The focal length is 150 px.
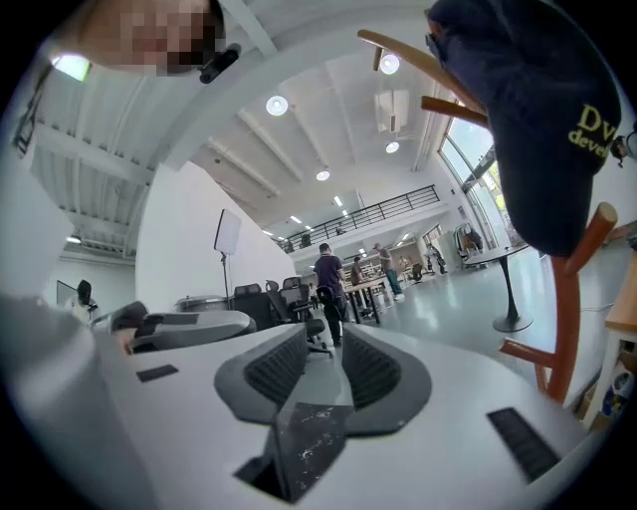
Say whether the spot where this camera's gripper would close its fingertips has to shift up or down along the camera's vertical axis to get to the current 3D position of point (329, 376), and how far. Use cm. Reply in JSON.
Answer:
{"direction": "down", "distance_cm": 128.3}

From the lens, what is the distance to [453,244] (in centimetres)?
475.6

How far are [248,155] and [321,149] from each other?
10.163ft

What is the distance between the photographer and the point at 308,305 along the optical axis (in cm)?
214.1

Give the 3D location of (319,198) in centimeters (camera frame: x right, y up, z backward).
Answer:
(2.4, 252.7, -712.0)

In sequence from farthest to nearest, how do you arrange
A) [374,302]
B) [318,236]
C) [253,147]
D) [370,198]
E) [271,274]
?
1. [318,236]
2. [370,198]
3. [253,147]
4. [271,274]
5. [374,302]

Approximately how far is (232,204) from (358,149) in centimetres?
543.4

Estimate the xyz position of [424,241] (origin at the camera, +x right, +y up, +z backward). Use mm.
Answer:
(5605, 478, -7093)

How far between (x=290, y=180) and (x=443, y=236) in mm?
7589

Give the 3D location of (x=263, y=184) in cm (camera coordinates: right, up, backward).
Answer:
(-275.7, 322.5, -679.8)

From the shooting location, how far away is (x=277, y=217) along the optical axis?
7.835 m

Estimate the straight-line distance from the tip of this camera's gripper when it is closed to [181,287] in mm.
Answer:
2243

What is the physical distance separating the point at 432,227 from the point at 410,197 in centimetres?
230.6

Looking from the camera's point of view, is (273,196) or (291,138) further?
(273,196)

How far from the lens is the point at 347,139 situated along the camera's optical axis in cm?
522.5

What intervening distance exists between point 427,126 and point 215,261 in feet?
22.569

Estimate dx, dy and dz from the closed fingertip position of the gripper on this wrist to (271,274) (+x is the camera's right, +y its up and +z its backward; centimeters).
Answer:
(-126.3, -57.7, -372.7)

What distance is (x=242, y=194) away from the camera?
715.7cm

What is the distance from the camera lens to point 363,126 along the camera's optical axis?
14.693 ft

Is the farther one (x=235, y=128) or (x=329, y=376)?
(x=235, y=128)

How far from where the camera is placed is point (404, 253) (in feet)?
24.821

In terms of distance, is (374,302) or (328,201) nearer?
(374,302)

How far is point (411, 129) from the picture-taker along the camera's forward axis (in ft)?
13.502

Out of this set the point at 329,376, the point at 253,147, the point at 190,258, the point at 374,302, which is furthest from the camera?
the point at 253,147

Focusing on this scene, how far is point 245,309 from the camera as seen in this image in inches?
72.37

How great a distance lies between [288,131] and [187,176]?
13.893 ft

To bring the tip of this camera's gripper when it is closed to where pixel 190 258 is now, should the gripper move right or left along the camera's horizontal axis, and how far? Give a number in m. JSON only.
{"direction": "left", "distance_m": 1.850}
